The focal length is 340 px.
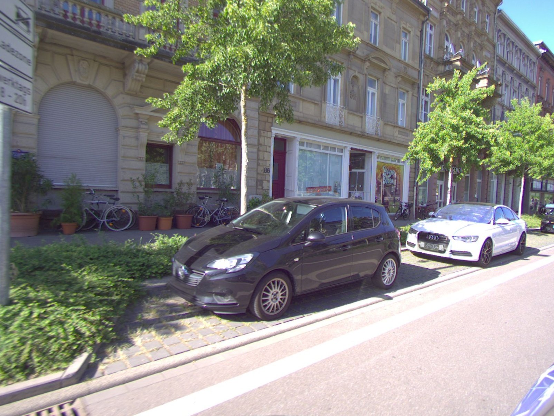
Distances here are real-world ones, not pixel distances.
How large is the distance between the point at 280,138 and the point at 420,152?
5.75m

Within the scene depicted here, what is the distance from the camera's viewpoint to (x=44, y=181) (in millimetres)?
8092

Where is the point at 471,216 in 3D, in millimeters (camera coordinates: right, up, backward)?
(5074, -208, -8982)

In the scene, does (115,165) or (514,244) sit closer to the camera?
(514,244)

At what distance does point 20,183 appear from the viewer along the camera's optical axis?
26.6ft

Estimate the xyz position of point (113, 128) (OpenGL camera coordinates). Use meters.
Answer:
(-4.89, 2.29, -10.24)

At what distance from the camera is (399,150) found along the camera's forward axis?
19608 mm

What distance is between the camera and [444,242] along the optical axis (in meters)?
8.10

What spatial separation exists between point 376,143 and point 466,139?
5893 mm

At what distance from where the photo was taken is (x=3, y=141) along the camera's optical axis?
8.37 metres

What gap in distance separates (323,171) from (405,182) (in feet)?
23.5

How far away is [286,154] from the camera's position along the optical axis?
595 inches

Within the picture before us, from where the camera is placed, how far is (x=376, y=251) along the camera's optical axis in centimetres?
542

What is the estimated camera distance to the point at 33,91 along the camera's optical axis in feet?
11.2

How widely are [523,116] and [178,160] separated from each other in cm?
1960

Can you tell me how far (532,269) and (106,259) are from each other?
8899mm

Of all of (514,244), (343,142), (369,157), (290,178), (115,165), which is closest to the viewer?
(514,244)

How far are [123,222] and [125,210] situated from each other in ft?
1.98

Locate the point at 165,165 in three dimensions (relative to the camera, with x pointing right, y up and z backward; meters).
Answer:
(-3.74, 1.38, -11.56)

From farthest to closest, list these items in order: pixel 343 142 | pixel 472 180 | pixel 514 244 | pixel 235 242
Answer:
pixel 472 180 > pixel 343 142 > pixel 514 244 > pixel 235 242

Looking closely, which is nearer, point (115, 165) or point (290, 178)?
point (115, 165)

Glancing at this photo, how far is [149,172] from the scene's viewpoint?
10.6 metres
